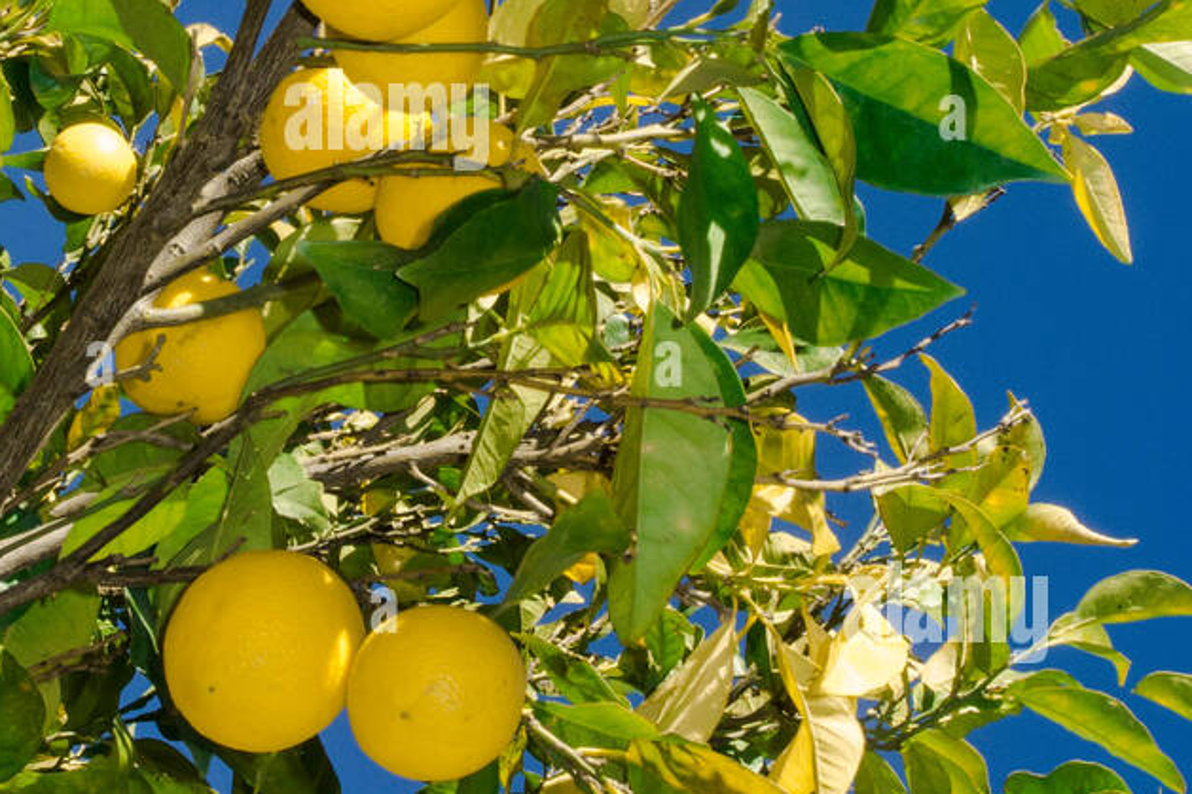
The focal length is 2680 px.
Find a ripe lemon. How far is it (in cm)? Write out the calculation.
Pixel: (260, 649)
Opposite edges: (203, 736), (321, 565)
Apparent span = sqrt((321 - 203)^2 + (736 - 565)^2) = 208 px
Physical span: about 8.2 cm
Distance = focal length * physical span / apparent span = 2680 * 8.2 / 208 = 105.7 cm
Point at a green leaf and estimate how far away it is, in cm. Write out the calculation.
Pixel: (677, 470)
Opposite edges: (641, 635), (698, 328)
Apparent span = sqrt((698 - 641)^2 + (635 - 328)^2) = 312 px
Physical span: about 10.8 cm
Distance = focal length * physical span / apparent span = 2680 * 10.8 / 312 = 92.8 cm
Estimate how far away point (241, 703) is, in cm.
105.0
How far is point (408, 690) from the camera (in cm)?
105.0
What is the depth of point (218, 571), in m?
1.06
